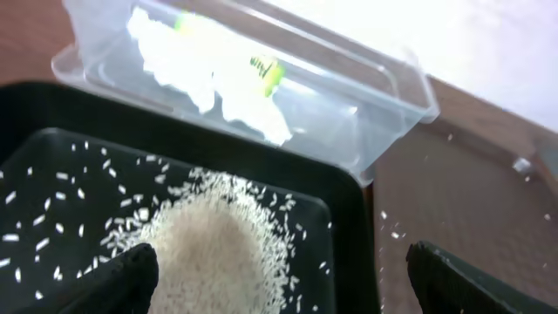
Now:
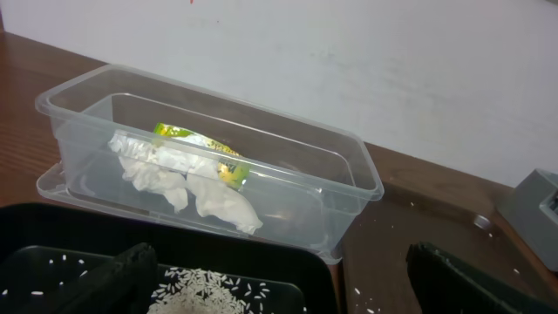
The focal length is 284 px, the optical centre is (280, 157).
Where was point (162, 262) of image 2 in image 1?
[186, 161]
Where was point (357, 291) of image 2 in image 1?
[384, 215]
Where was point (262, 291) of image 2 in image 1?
[288, 203]
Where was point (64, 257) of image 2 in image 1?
[86, 145]
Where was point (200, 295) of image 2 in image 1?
[225, 198]
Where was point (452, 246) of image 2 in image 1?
[485, 184]
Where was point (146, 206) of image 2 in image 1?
[169, 102]
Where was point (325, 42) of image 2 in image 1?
out of view
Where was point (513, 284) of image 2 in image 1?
[542, 229]
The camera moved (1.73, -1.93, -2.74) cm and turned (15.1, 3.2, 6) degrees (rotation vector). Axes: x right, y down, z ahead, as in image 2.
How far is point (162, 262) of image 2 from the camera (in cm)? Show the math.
Match in image 1: (186, 161)
Lens distortion: small
Without the rotation = (186, 161) rotated by (-15.1, -3.2, -6) degrees = (168, 250)
Disparity in y = 250 - 262 = -12 px
Pixels from centre = 250 - 157 = 93 px
Depth = (focal length * move down - pixels from centre * move ahead) / disparity = (284 * (-1.93) - 93 * (-2.74)) / (-12) = (-548.12 - (-254.82)) / (-12) = -293.3 / (-12) = 24.4 cm
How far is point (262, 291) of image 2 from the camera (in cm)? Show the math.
Match in image 1: (288, 203)
Lens distortion: small
Without the rotation = (288, 203) rotated by (-15.1, -3.2, -6) degrees = (281, 285)
Disparity in x = 281 - 262 = 19 px
Pixels from centre = 281 - 280 = 1 px
Depth = (focal length * move right - pixels from centre * move ahead) / disparity = (284 * 1.73 - 1 * (-2.74)) / 19 = (491.32 - (-2.74)) / 19 = 494.06 / 19 = 26.0 cm
